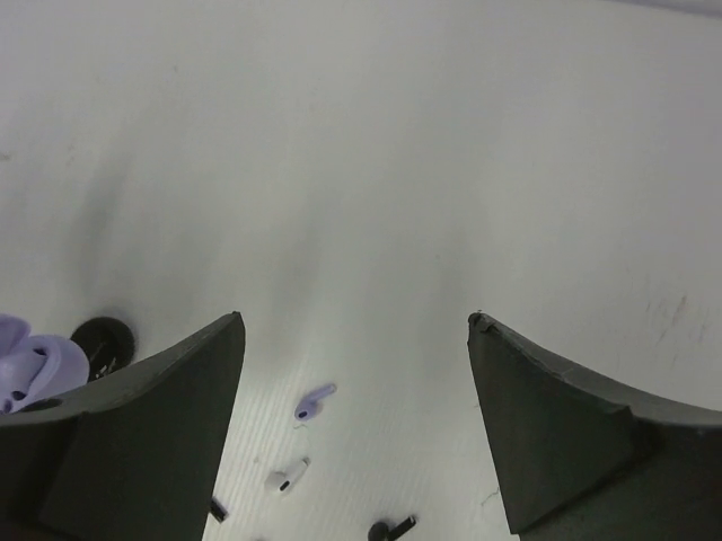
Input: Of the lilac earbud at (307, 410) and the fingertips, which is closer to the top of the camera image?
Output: the fingertips
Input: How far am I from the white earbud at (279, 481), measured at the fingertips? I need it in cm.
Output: 20.6
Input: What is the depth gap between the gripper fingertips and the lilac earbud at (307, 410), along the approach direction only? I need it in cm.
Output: 3.4
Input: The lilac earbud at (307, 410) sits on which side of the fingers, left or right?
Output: left
